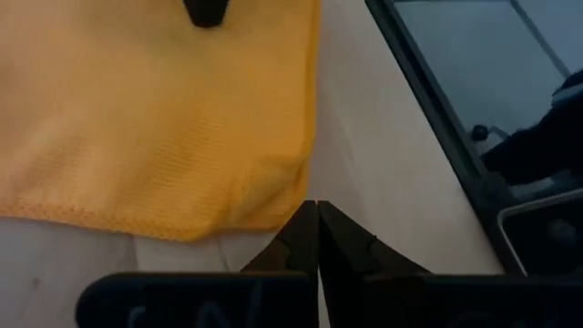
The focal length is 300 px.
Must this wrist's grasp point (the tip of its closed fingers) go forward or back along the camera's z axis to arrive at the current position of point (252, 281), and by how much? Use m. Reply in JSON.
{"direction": "back", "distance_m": 0.076}

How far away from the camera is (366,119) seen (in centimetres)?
15.6

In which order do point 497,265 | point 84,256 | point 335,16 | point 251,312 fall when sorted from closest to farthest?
1. point 251,312
2. point 84,256
3. point 497,265
4. point 335,16

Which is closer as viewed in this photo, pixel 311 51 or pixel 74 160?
pixel 74 160

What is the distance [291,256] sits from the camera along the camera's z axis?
0.211ft

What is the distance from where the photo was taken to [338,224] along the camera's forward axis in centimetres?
8.4

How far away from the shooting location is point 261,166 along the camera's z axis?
0.410ft

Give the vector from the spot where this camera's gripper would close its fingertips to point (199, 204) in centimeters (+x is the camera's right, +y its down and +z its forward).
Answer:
(-4.7, -0.4, 0.6)

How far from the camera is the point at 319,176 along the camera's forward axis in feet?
0.450

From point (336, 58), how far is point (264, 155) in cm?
8.0

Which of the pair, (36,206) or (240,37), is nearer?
(36,206)

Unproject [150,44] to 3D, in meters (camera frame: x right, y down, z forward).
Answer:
(-0.068, -0.058, 0.139)

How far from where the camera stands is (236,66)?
0.144 metres

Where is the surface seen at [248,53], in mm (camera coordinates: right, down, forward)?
(-23, -57, 149)

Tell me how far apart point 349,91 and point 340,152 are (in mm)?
39

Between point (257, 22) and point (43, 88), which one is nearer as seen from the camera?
point (43, 88)

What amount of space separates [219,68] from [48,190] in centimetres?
8.5

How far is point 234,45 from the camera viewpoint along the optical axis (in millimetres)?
148

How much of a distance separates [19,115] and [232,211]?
9.2 cm

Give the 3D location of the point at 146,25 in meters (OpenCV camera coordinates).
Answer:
(-0.072, -0.069, 0.142)

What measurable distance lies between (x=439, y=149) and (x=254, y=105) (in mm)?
101

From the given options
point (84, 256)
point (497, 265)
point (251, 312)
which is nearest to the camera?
point (251, 312)

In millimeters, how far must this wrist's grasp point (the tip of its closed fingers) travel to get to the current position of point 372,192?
41

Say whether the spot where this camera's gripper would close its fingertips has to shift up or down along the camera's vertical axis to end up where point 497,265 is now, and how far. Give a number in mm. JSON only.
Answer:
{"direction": "down", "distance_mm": 27}

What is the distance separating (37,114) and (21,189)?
0.102 feet

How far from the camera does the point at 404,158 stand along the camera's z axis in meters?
0.152

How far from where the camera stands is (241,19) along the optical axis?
0.155m
